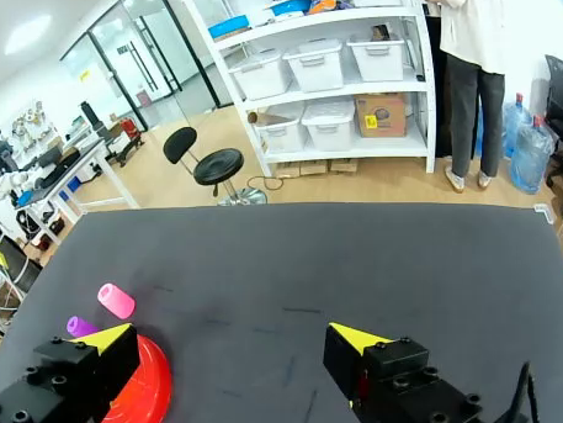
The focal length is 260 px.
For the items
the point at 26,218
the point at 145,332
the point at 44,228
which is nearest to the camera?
the point at 145,332

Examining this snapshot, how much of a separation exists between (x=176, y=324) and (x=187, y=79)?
150.35 inches

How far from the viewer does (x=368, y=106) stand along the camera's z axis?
1381mm

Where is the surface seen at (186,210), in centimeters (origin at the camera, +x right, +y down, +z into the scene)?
(-19.0, -0.4, 50.1)

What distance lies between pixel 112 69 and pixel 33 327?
4.182 m

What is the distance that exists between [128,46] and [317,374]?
4.378 m

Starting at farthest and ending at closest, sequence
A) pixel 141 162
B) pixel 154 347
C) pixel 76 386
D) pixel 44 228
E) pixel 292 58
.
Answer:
pixel 141 162
pixel 44 228
pixel 292 58
pixel 154 347
pixel 76 386

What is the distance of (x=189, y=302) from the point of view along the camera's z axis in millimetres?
334

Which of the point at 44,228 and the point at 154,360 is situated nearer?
the point at 154,360

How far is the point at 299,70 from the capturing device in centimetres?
119.2

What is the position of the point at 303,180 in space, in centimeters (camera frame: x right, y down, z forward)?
(14.6, -20.0, 168.7)

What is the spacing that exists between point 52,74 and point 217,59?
3.879 meters

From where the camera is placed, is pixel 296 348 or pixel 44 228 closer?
pixel 296 348

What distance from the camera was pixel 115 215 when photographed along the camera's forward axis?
1.926 feet

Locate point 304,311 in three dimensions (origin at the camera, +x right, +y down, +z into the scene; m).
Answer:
(0.029, 0.113, 0.283)

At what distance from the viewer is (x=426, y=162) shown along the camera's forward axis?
4.566 ft

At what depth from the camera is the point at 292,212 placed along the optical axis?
0.409 m

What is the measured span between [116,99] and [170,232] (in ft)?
14.024

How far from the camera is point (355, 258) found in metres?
0.316

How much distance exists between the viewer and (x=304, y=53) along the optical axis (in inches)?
44.13

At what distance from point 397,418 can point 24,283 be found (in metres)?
2.186

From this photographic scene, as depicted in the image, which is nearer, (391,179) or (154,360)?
(154,360)

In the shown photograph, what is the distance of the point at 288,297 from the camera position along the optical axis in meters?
0.302
